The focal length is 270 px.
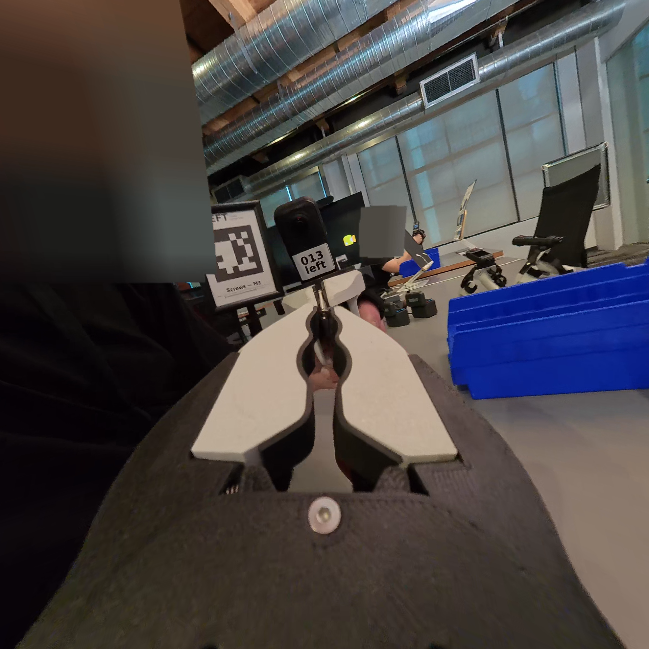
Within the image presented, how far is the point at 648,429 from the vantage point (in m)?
0.25

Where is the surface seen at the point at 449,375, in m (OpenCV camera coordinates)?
(0.212, 0.086, 0.462)

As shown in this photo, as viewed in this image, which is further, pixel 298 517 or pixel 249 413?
pixel 249 413

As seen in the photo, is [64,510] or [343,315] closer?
[343,315]

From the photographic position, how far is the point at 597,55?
135.93 inches

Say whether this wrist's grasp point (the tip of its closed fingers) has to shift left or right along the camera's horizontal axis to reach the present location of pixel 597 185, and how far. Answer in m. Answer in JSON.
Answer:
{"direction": "right", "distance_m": 0.934}

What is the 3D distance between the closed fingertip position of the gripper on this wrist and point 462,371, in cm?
28.5

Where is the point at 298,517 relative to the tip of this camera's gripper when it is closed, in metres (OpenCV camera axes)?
(-0.005, 0.043, -0.095)

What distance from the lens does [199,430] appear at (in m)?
0.07

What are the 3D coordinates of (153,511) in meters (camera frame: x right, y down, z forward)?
(-0.034, 0.037, 0.054)

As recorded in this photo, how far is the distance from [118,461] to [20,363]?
10.6cm

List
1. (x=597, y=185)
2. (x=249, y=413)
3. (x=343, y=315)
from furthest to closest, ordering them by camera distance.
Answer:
(x=597, y=185) > (x=343, y=315) > (x=249, y=413)

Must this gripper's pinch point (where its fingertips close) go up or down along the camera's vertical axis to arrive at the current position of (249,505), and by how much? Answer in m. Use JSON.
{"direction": "down", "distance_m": 0.042}

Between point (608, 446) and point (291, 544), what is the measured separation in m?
0.33

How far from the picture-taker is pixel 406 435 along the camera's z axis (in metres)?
0.07

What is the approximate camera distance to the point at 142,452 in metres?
0.06

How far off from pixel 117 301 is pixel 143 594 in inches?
12.63

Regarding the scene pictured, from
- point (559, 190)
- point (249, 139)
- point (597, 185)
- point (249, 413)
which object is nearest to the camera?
point (249, 413)

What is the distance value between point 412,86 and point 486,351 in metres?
5.32

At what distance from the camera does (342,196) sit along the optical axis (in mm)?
4971

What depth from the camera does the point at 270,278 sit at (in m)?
0.90

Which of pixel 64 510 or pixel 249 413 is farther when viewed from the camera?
pixel 64 510

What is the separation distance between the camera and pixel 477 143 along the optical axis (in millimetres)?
4365

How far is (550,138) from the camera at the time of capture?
13.411 feet

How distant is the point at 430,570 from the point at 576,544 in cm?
23.1

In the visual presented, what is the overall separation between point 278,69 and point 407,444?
345.4 cm

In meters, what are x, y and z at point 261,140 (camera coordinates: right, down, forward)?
(-0.798, -2.330, 3.448)
